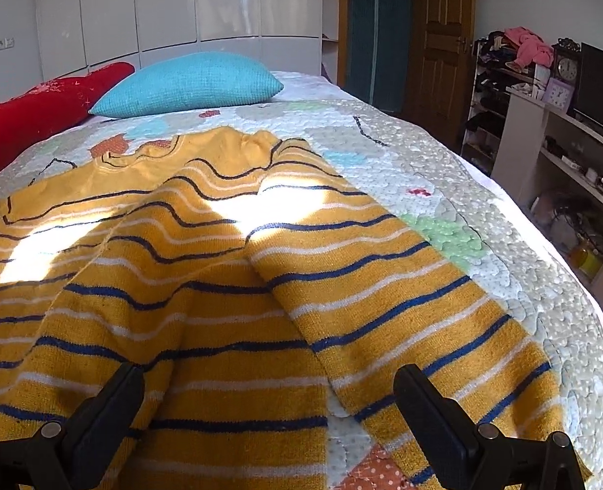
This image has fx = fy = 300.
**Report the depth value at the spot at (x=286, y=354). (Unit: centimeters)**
Close to 14.5 cm.

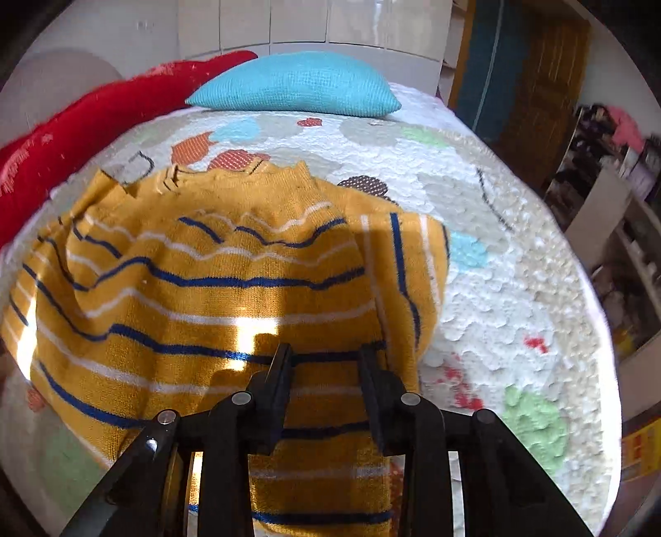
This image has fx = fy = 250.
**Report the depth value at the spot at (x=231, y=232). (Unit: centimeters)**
Close to 14.7 cm.

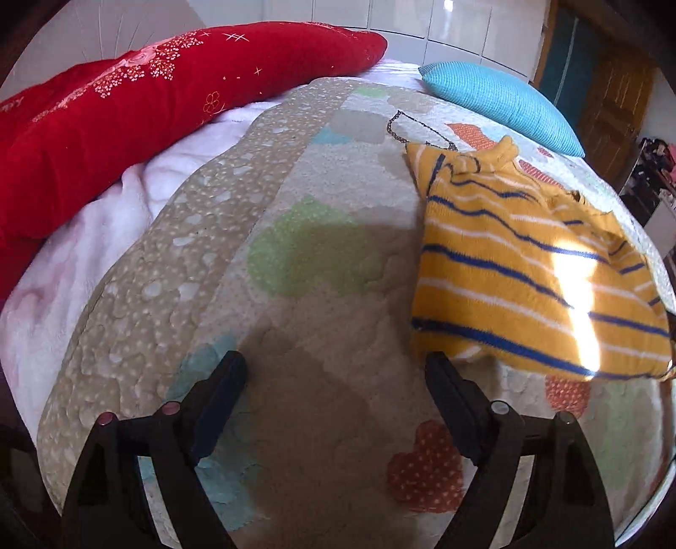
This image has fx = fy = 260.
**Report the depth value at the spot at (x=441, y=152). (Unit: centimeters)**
Close to 20.5 cm.

